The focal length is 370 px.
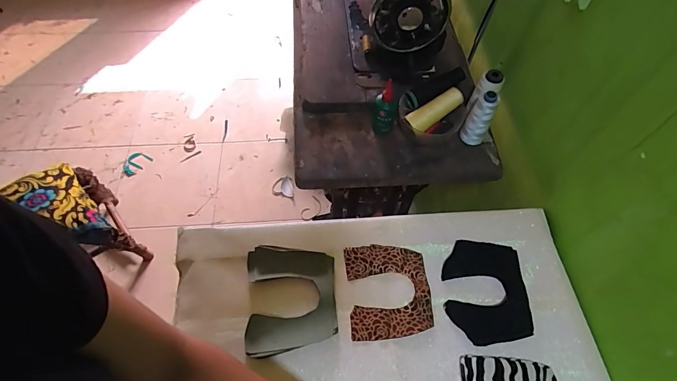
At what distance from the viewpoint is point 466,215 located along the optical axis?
61.5 centimetres

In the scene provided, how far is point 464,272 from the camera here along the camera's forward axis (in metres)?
0.576

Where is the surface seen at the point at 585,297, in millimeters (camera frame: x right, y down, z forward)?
(370, 161, 552)

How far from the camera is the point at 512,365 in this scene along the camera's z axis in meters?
0.503

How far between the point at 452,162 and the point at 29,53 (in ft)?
8.097

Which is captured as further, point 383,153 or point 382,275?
point 383,153

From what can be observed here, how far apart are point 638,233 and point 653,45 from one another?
227 mm

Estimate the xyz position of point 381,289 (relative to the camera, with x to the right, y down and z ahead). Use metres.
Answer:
(0.065, 0.152, 0.563)

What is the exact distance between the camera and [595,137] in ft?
1.734

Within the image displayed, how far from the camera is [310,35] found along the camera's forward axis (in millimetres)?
863

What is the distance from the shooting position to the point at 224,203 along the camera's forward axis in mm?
1510

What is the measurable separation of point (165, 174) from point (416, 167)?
1.271m

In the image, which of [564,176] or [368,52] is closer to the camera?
[564,176]

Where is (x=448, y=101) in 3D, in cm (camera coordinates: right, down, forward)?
(20.4, -16.5, 68.4)

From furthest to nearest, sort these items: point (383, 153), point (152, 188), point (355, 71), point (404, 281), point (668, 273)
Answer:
point (152, 188)
point (355, 71)
point (383, 153)
point (404, 281)
point (668, 273)

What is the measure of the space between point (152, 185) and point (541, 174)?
146.0cm

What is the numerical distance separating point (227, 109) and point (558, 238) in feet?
5.147

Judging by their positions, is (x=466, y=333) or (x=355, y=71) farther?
(x=355, y=71)

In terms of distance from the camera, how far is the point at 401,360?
0.513 meters

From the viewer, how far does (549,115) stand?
64.0 cm

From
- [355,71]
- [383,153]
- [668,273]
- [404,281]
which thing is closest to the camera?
[668,273]

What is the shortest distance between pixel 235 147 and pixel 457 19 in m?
1.054

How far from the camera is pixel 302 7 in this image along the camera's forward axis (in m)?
0.916
